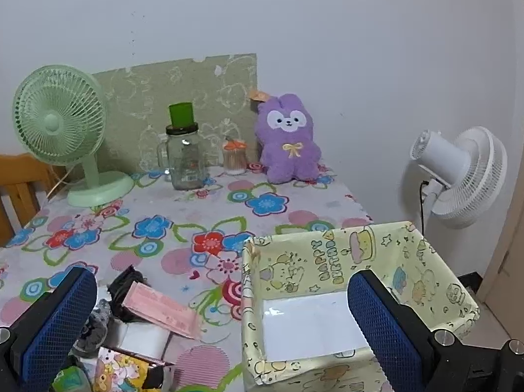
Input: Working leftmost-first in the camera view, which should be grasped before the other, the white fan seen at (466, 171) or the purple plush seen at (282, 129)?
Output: the purple plush
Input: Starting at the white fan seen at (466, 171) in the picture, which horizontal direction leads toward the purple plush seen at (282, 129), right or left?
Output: left
